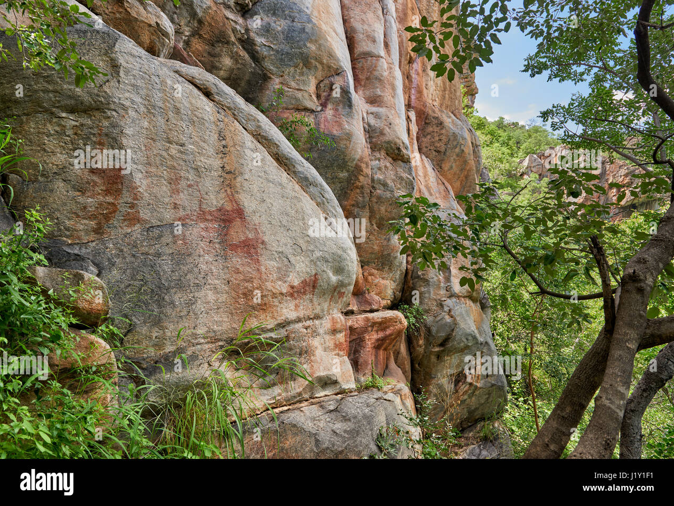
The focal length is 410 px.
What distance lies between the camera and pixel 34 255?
316cm

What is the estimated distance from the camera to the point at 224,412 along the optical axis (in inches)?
154

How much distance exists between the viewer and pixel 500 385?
38.0 feet

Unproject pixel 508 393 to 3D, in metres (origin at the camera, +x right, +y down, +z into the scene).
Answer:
(5.11, 4.17, 12.25)

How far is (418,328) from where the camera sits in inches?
415

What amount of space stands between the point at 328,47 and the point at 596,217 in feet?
22.5

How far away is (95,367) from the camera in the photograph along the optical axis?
11.0ft

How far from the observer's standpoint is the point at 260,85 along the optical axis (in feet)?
26.9

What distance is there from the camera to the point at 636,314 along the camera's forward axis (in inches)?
121

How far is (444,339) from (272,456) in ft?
23.3

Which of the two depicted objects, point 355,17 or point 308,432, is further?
point 355,17

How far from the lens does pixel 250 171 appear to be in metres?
5.32

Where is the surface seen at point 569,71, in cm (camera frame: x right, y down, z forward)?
(611, -478, 1082)

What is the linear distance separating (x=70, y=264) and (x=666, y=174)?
6339 millimetres

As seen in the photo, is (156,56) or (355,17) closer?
(156,56)

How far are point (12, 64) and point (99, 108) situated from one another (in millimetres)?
896

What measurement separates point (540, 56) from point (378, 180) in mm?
6154

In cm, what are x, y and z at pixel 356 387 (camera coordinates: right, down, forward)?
(31, 218, 664)

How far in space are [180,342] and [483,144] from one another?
95.1 ft

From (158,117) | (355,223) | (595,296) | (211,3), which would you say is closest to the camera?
(595,296)

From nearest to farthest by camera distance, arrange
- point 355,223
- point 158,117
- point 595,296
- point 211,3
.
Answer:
point 595,296 → point 158,117 → point 211,3 → point 355,223

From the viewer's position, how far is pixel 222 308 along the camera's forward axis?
15.4 feet

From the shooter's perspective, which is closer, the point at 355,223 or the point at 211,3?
the point at 211,3
